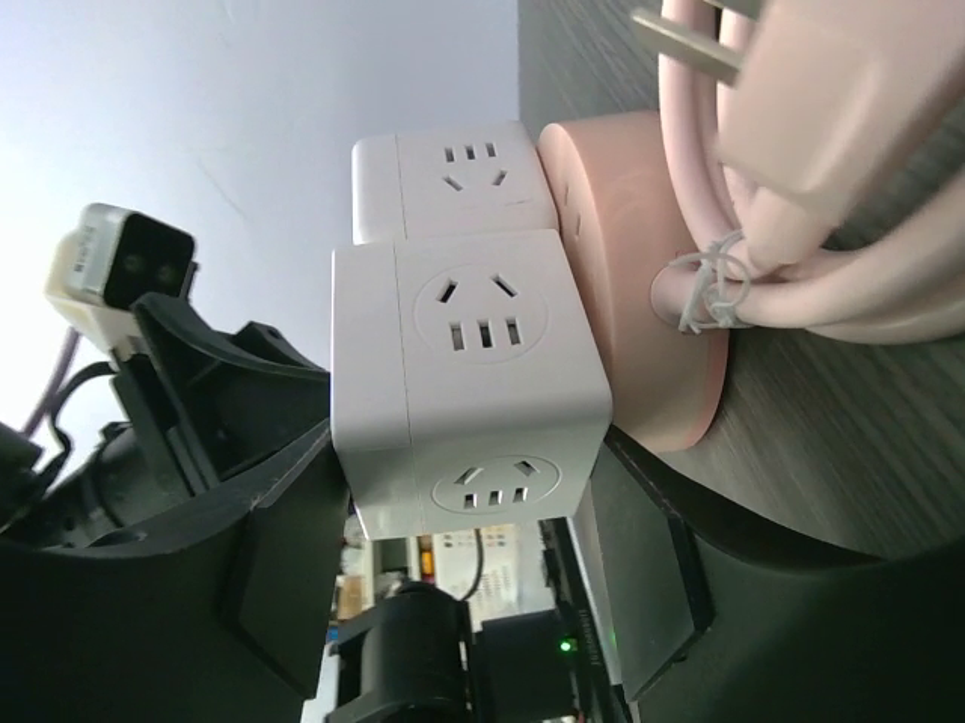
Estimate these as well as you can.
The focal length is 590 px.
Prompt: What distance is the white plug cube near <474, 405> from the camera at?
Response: Roughly 118 millimetres

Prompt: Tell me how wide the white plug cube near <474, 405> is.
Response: Roughly 56 millimetres

